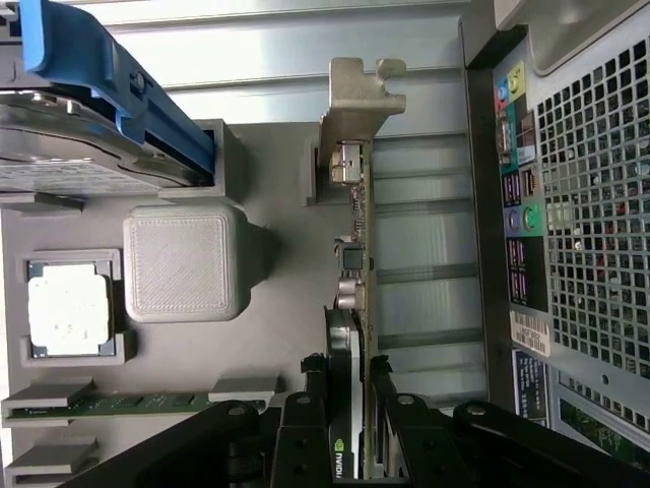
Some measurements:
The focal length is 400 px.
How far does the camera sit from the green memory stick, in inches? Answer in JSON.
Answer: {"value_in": 8.6}
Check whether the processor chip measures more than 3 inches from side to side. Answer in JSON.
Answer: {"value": false}
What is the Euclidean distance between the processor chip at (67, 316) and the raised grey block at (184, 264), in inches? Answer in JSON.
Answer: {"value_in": 6.6}
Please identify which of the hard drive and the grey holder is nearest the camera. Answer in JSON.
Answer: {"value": "hard drive"}
